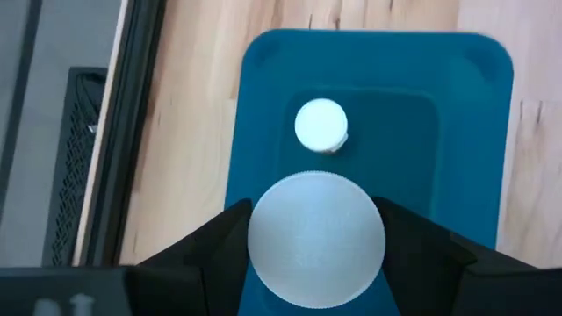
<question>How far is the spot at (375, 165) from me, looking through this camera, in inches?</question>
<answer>I'd say 7.8 in.</answer>
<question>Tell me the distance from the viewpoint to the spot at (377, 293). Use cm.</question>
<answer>It's about 19.4 cm away.</answer>
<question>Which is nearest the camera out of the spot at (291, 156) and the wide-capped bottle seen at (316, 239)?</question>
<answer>It looks like the wide-capped bottle seen at (316, 239) is nearer.</answer>
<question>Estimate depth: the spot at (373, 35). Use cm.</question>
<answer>Its depth is about 14.1 cm.</answer>
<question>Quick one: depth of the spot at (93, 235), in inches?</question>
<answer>Maybe 8.7 in.</answer>
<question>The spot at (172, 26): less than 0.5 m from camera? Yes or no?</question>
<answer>yes</answer>
